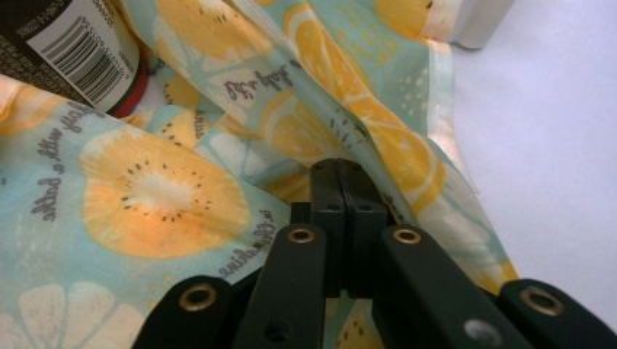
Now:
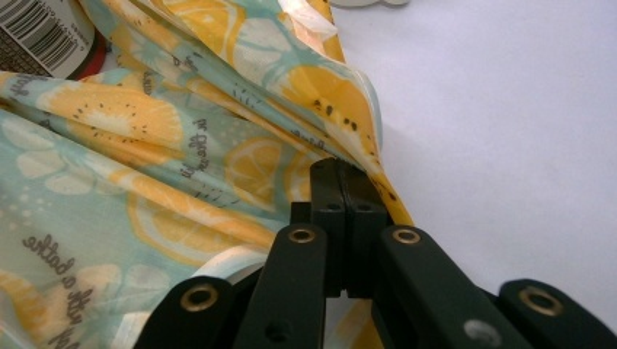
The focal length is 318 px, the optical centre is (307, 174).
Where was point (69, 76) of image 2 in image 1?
[111, 109]
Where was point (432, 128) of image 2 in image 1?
[510, 203]
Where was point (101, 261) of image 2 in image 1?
hidden
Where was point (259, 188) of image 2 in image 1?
hidden
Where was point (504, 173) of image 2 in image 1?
[590, 266]
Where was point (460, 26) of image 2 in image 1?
[540, 80]
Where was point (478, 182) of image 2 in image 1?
[560, 273]
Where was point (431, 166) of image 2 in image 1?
[509, 249]
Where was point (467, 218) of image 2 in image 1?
hidden
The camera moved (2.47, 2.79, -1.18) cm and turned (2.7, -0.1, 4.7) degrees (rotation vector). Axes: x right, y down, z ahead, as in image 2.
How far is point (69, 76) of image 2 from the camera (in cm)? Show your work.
In image 1: (111, 109)
Lens distortion: small
Corrected for the turn = (111, 109) rotated by (-2.7, 0.1, -4.7) degrees = (109, 141)
Disparity in y = 141 − 76 = 65 px
Pixels from centre = 141 − 174 = -33 px
Depth = (focal length × move down − pixels from centre × move ahead) / disparity = (318 × 2.79 − (-33) × (-1.18)) / 65 = (887.22 − 38.94) / 65 = 848.28 / 65 = 13.1 cm
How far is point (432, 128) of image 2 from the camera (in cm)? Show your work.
In image 1: (510, 203)
Lens distortion: small
Corrected for the turn = (510, 203) rotated by (-2.7, 0.1, -4.7) degrees = (514, 201)
Disparity in x = 514 − 432 = 82 px
Pixels from centre = 514 − 307 = 207 px
Depth = (focal length × move right − pixels from centre × move ahead) / disparity = (318 × 2.47 − 207 × (-1.18)) / 82 = (785.46 − (-244.26)) / 82 = 1029.72 / 82 = 12.6 cm
